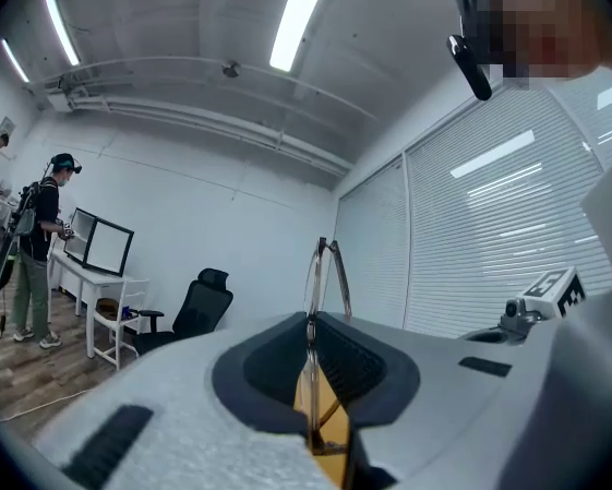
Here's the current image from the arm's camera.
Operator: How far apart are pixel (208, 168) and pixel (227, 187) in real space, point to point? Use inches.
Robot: 15.4
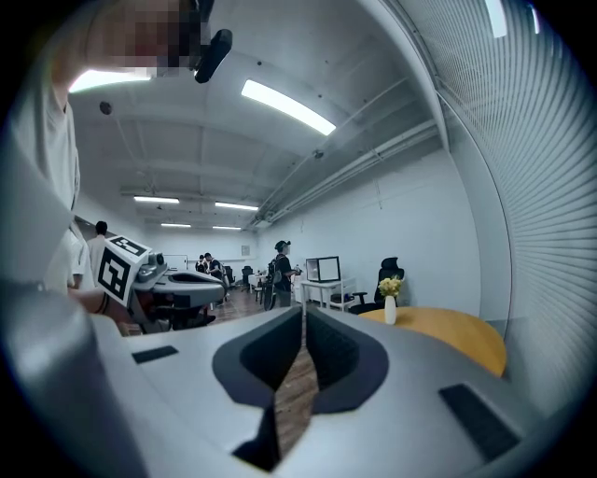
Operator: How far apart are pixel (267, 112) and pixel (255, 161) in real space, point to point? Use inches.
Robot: 54.7
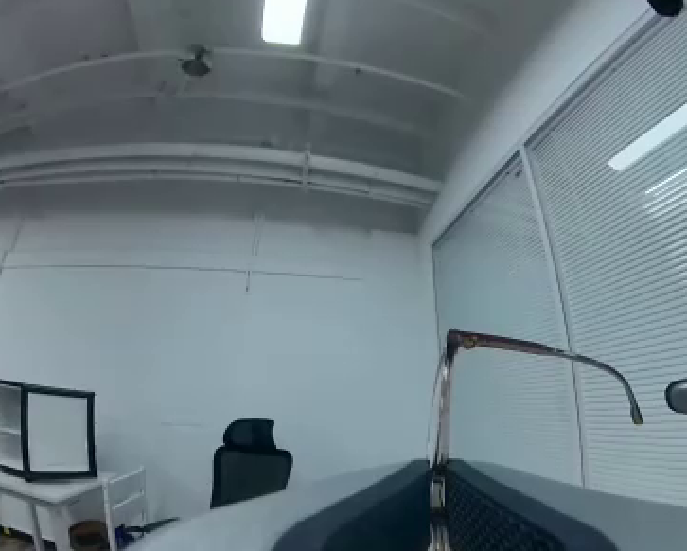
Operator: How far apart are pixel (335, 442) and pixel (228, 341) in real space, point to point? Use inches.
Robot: 39.4
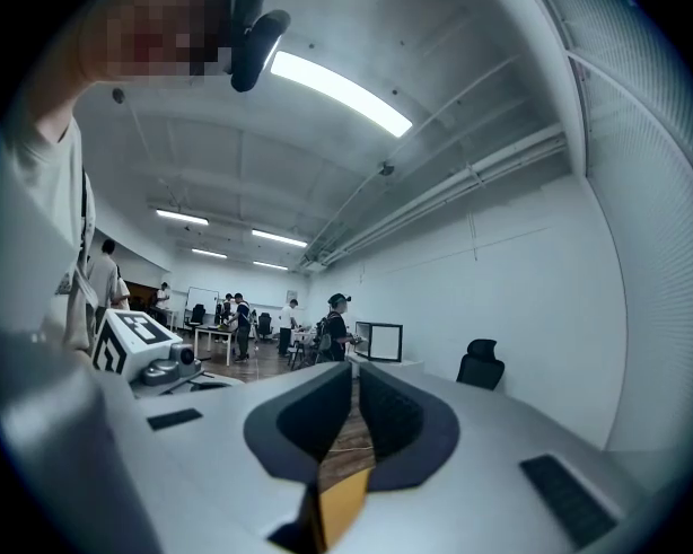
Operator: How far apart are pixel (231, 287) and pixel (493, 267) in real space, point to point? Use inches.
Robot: 273.1
